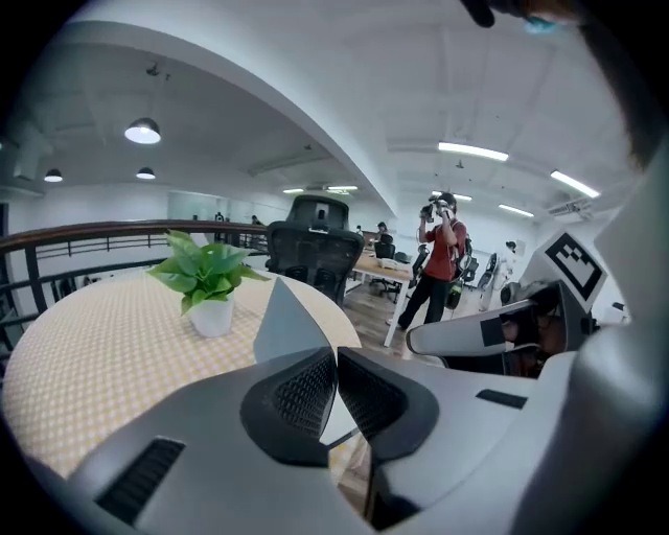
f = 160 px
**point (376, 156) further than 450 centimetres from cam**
no

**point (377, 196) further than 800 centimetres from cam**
no

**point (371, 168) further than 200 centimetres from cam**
yes

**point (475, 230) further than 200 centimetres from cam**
yes

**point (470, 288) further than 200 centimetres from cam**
yes

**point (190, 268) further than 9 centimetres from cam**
yes

